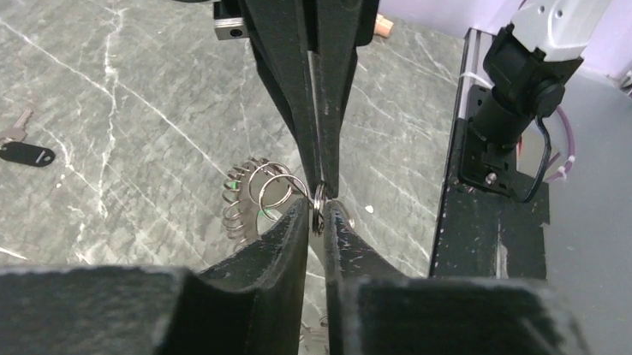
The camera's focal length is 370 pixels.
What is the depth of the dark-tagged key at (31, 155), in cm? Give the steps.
Real size ≈ 5.0 cm
Edge pixels: (0, 148), (53, 160)
Apparent size = √((53 − 0)² + (160 − 148)²) = 54 px
Distance = focal length × real size ÷ apparent size = 370 × 5.0 ÷ 54 = 34.3 cm
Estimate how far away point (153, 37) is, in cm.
51.6
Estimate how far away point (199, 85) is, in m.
0.470
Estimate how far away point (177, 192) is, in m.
0.367
